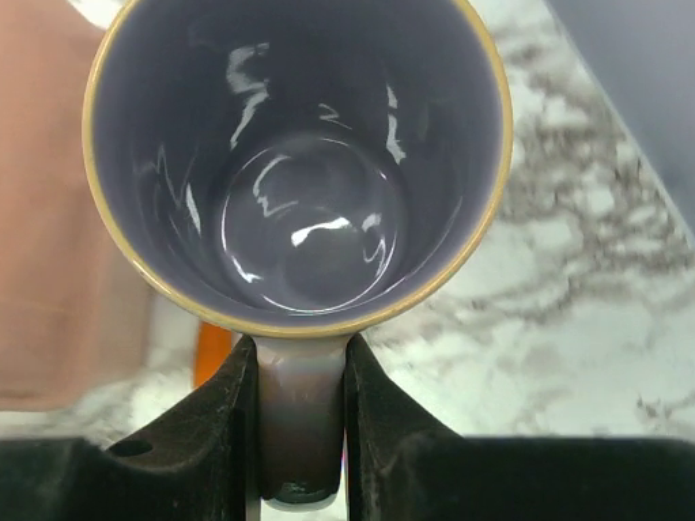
Input: Estimate depth: pixel (x=201, y=344). Answer in m. Leave out the unit.
Output: 0.357
Input: distance camera pixel (x=227, y=438)
Answer in m. Leave out the unit.
Output: 0.083
Input: Could you estimate how far pixel (x=524, y=214) is from the camera (m)? Leave out the unit.
Output: 0.393
Input: From this vantage point, how far off is pixel (x=193, y=29) (m)? Leave out the unit.
Output: 0.117
Input: Tell me the distance between the camera and pixel (x=22, y=55). Answer in m. Leave out the unit.
Output: 0.233
Input: Pixel (x=603, y=331) and pixel (x=324, y=0): which is further from the camera?
Output: pixel (x=603, y=331)
Input: Checking: how far is pixel (x=227, y=438) from pixel (x=201, y=344) (m)? Leave out the unit.
Output: 0.286
